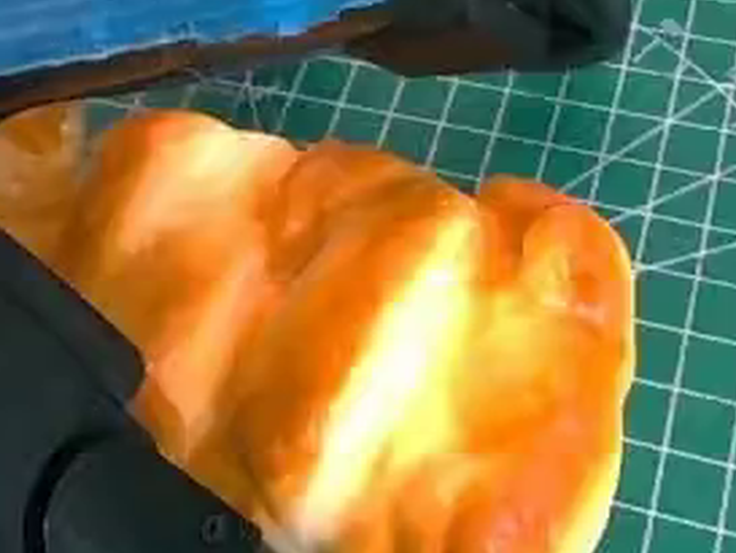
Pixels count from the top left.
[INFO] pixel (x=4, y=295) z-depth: 8.5 centimetres.
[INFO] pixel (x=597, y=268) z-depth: 13.1 centimetres.
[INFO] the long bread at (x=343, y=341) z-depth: 12.1 centimetres.
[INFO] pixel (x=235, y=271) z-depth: 13.0 centimetres.
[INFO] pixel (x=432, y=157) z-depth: 18.5 centimetres.
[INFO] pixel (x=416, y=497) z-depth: 12.2 centimetres.
